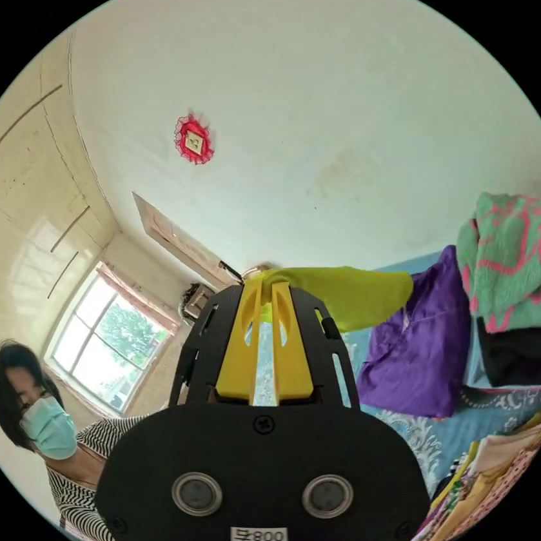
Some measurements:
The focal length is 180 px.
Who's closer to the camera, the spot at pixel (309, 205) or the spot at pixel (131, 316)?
spot at pixel (309, 205)

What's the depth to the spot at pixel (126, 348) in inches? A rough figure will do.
122

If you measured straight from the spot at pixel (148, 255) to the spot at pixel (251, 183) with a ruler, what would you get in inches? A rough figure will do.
151

